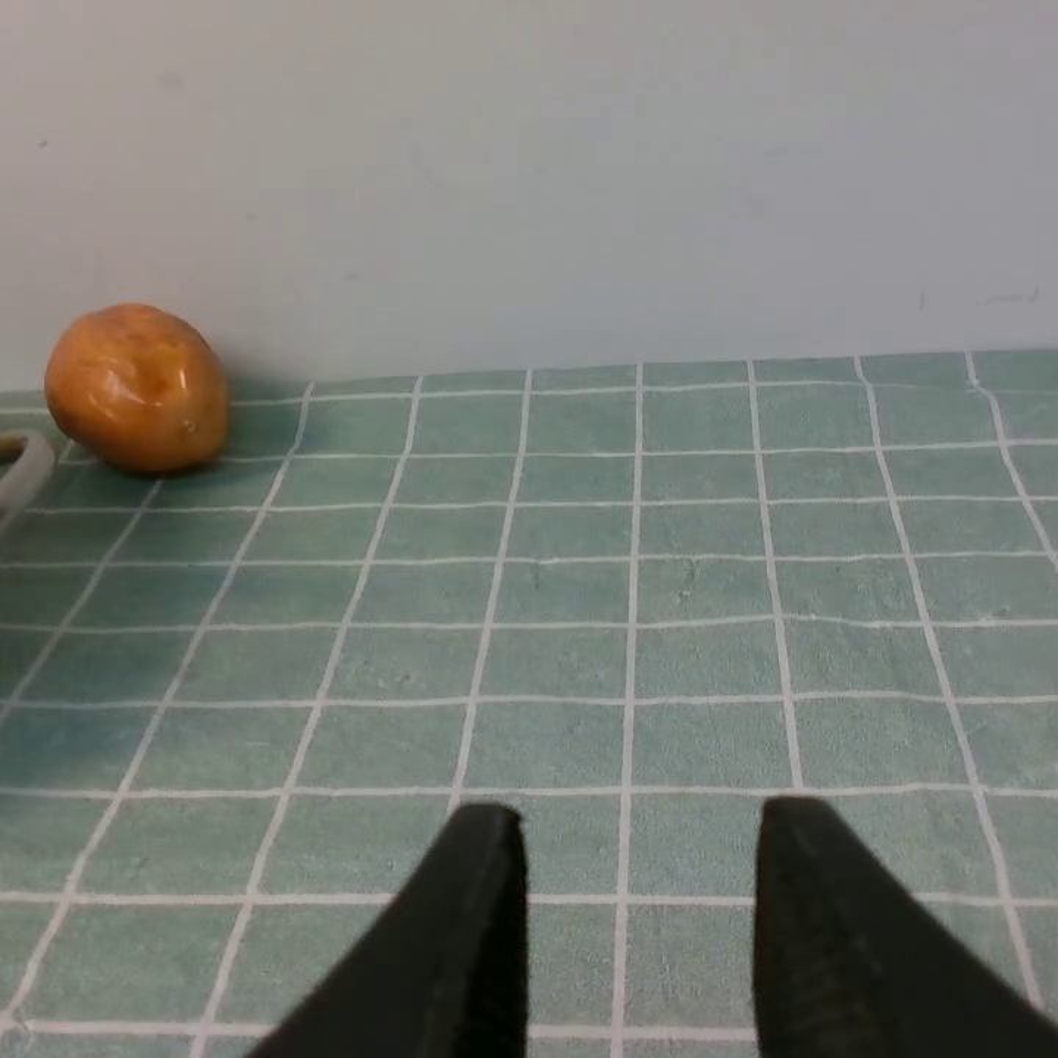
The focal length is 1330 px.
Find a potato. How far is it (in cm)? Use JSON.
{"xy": [135, 385], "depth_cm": 51.0}
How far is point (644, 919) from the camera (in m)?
0.32
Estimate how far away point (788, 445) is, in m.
0.52
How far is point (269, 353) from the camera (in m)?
0.60
